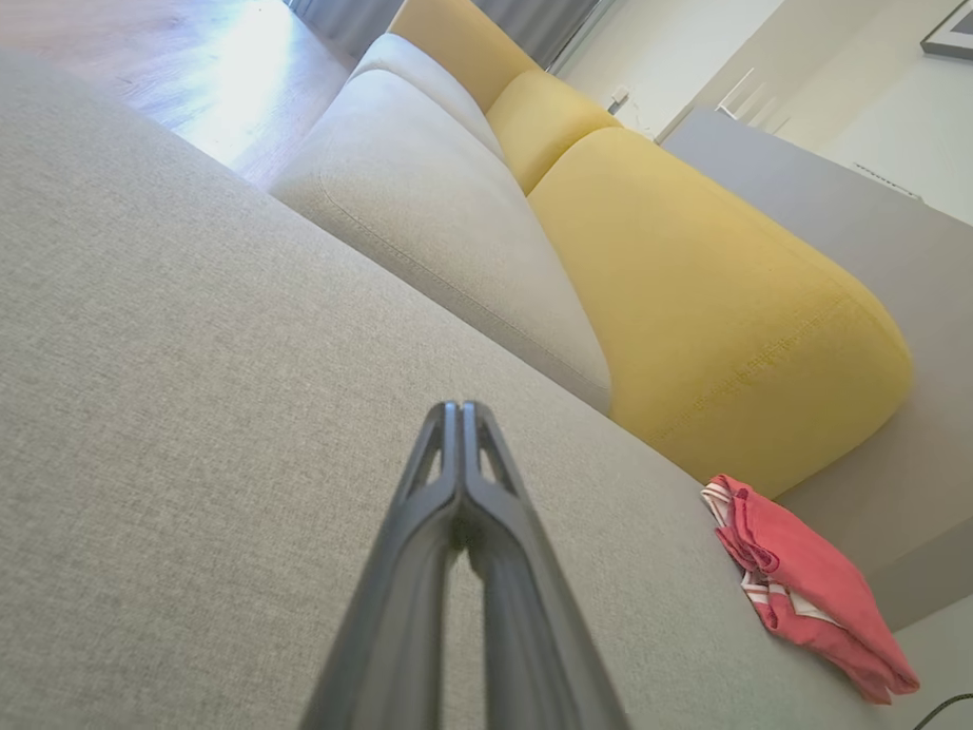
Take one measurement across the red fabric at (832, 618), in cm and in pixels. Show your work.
Actual size ~ 22.5 cm
Endpoints: (729, 515), (907, 693)
Size in pixels = sqrt((907 - 729)**2 + (693 - 515)**2) = 252 px
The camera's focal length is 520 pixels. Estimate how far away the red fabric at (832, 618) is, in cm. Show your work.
Depth = focal length * actual size / size in pixels = 520 * 22.5 / 252 = 46.4 cm
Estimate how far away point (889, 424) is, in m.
0.791
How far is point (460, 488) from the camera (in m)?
0.080
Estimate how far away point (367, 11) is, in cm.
309.0
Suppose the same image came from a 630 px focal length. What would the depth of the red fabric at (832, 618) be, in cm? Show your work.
Depth = focal length * actual size / size in pixels = 630 * 22.5 / 252 = 56.2 cm
